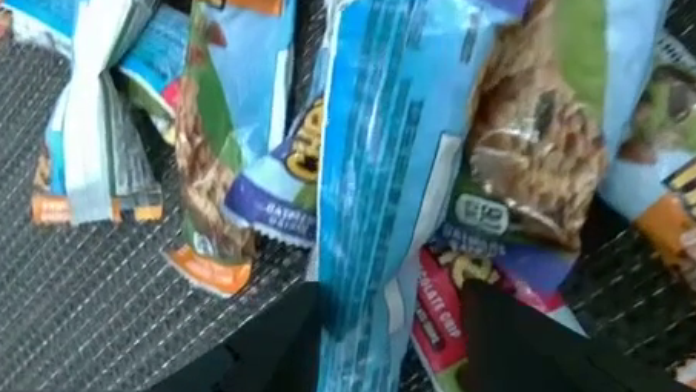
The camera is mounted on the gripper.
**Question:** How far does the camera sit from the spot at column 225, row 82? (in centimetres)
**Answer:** 14.8 centimetres

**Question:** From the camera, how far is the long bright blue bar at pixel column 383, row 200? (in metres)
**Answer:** 0.088 metres

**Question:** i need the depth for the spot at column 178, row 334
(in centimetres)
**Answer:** 17.9 centimetres

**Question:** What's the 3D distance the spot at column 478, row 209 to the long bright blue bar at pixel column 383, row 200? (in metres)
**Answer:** 0.019 metres

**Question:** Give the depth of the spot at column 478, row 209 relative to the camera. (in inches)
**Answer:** 3.7 inches

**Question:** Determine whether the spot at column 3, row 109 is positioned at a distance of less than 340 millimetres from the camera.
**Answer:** yes

